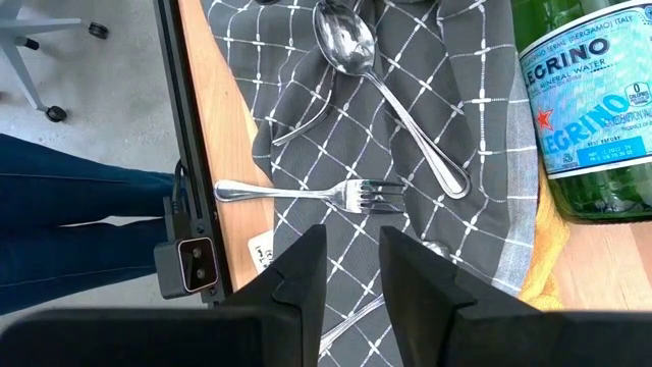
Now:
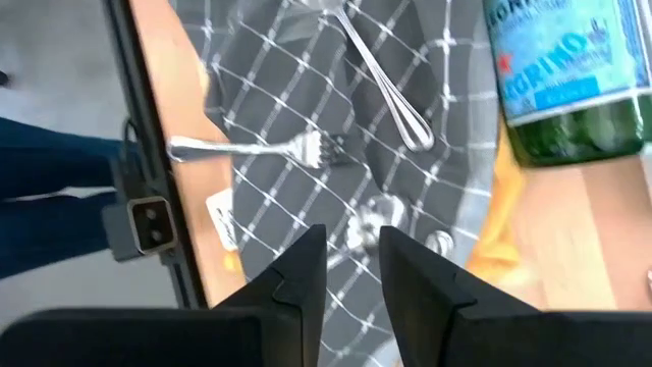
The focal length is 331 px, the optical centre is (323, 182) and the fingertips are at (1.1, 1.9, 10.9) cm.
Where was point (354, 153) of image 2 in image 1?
[395, 202]
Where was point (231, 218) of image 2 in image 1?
[270, 258]
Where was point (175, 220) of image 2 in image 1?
[218, 260]
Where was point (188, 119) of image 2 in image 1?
[236, 164]
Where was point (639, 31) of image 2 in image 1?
out of view
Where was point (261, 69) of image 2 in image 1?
[307, 120]
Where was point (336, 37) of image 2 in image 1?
[377, 93]
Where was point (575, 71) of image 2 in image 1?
[618, 130]
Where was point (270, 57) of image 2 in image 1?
[316, 109]
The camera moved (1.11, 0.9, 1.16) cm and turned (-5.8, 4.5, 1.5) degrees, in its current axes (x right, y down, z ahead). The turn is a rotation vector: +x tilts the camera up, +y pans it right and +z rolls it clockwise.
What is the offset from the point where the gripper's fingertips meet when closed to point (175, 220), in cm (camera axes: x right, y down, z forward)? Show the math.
Same point in image 1: (218, 260)
Lens distortion: small
Corrected for the turn = (218, 260) rotated by (5.8, -4.5, -1.5) degrees = (193, 230)
Shift in x = 193 - 175 = 18 px
Pixels from centre = 193 - 323 = -130 px
Depth = (focal length × move right - pixels from centre × move ahead) / shift = (331 × 1.11 - (-130) × 1.16) / 18 = (367.41 - (-150.8)) / 18 = 518.21 / 18 = 28.8 cm
Right of the camera = (x - centre x) × depth / focal length = (175 - 323) × 28.8 / 331 = -12.9 cm
Down from the camera = (y - centre y) × depth / focal length = (220 - 182) × 28.8 / 331 = 3.3 cm
From the fingertips = (right, down, depth) - fingertips = (-12.9, 3.3, 28.8) - (1.1, 1.9, 10.9) = (-14.0, 1.4, 17.9) cm
Is that point where the fingertips would close? no
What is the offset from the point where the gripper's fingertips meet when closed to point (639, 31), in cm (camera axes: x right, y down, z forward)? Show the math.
Same point in image 1: out of view, so can't triangulate
Estimated depth ≈ 17.9 cm
Right of the camera = (x - centre x) × depth / focal length = (639 - 323) × 17.9 / 331 = 17.1 cm
Down from the camera = (y - centre y) × depth / focal length = (31 - 182) × 17.9 / 331 = -8.2 cm
From the fingertips = (right, down, depth) - fingertips = (17.1, -8.2, 17.9) - (1.1, 1.9, 10.9) = (16.0, -10.1, 7.0) cm
Is that point where the fingertips would close? no
